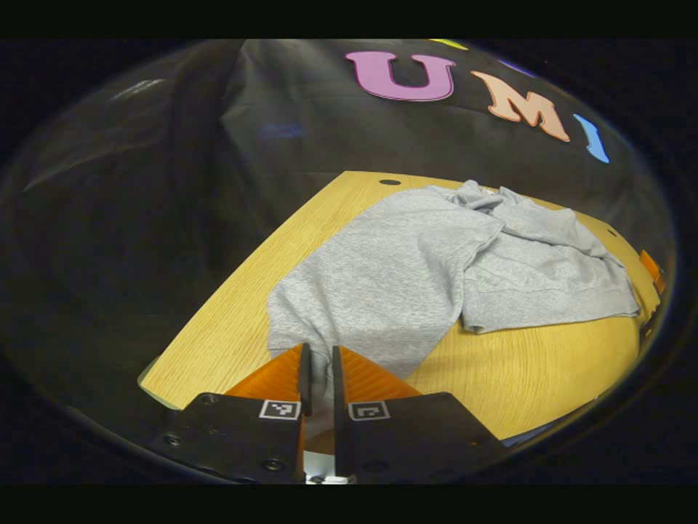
the garment at [398, 284] depth estimate: 21.1 cm.
the point at [239, 276] compared to the point at [252, 326], nearer: The point at [252, 326].
measured distance the point at [254, 349] to the garment at [398, 284]: 14.3 cm.
estimated 3D distance, the point at [239, 276] to the point at [198, 183]: 51.0 cm.
depth at the point at [392, 272]: 22.2 cm.
spatial distance the point at [137, 261] to the point at [252, 326]: 45.4 cm.
the point at [137, 261] observed depth: 37.5 cm.
